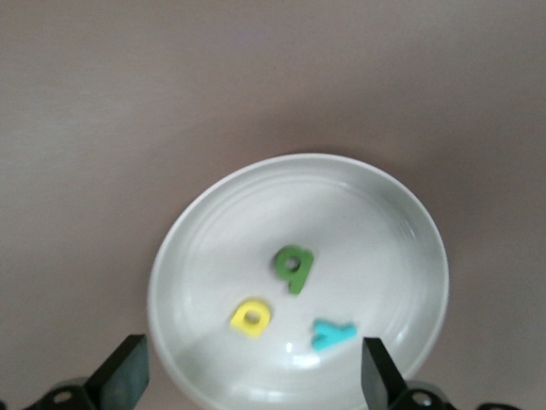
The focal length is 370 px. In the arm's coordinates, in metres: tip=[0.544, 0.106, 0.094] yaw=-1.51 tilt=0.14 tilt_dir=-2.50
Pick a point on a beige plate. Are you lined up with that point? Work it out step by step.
Beige plate: pixel (374, 221)
Where the gripper would land: (254, 268)
Offset right in the picture ≈ 0.083 m
Offset up in the picture ≈ 0.031 m
Picture right, in the arm's axes = (cos(yaw), sin(yaw)) = (cos(-1.51), sin(-1.51)) = (0.061, -0.998)
Picture up, in the arm's axes = (-sin(yaw), cos(yaw)) = (0.998, 0.061)
Move = offset right × picture right + offset up × picture up = 0.083 × (0.061, -0.998) + 0.031 × (0.998, 0.061) = (0.036, -0.081) m
Target = tip + move = (0.544, 0.106) + (0.036, -0.081) = (0.580, 0.025) m
Distance to move = √(0.036² + (-0.081)²) = 0.089 m
Lined up (within 0.02 m)? 0.089 ≥ 0.02, so no
